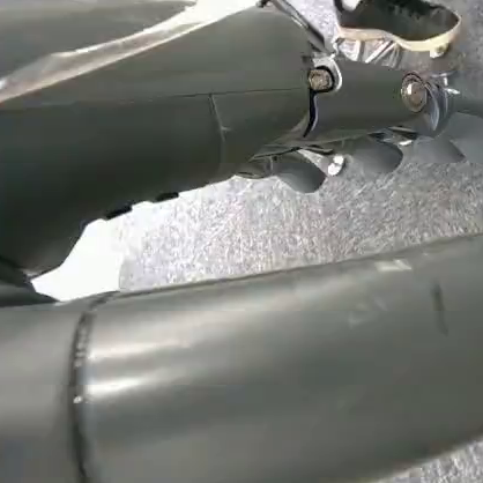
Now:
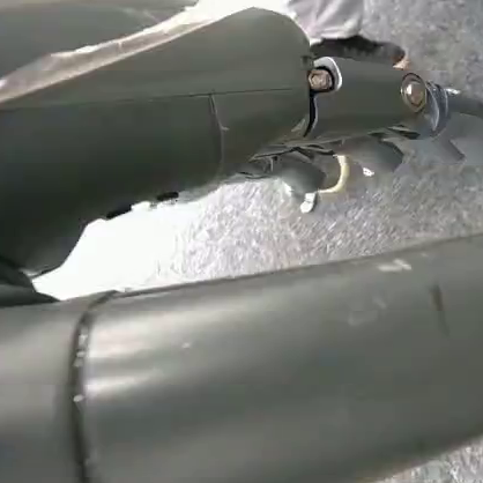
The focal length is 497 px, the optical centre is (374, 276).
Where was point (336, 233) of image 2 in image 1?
[362, 201]
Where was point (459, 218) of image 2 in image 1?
out of view
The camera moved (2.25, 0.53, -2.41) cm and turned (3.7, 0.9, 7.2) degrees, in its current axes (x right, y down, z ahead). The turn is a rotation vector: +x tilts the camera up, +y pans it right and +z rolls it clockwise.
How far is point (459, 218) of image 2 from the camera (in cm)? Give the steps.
Same point in image 1: out of view, so can't triangulate
Estimated depth ≈ 81.2 cm
